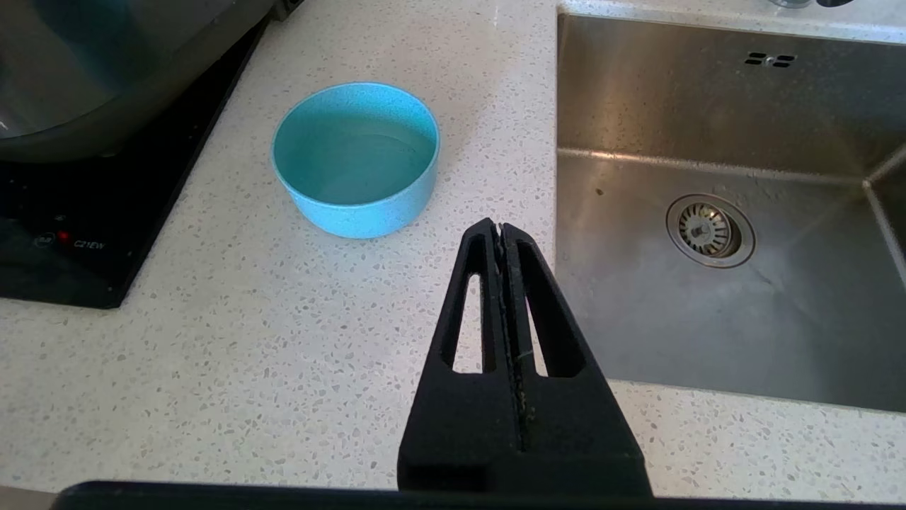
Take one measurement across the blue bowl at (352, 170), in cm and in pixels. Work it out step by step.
Real size ~ 11.4 cm
Edge pixels: (345, 237), (363, 82)
Size in pixels = sqrt((363 - 345)**2 + (237 - 82)**2) = 156 px
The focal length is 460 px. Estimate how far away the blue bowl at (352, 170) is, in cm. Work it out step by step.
Distance from the camera = focal length * real size / size in pixels = 460 * 11.4 / 156 = 33.6 cm
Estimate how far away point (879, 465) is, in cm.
24.7
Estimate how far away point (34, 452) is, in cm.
25.0
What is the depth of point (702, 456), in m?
0.25
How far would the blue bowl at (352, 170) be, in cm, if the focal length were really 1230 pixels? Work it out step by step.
Distance from the camera = focal length * real size / size in pixels = 1230 * 11.4 / 156 = 89.9 cm
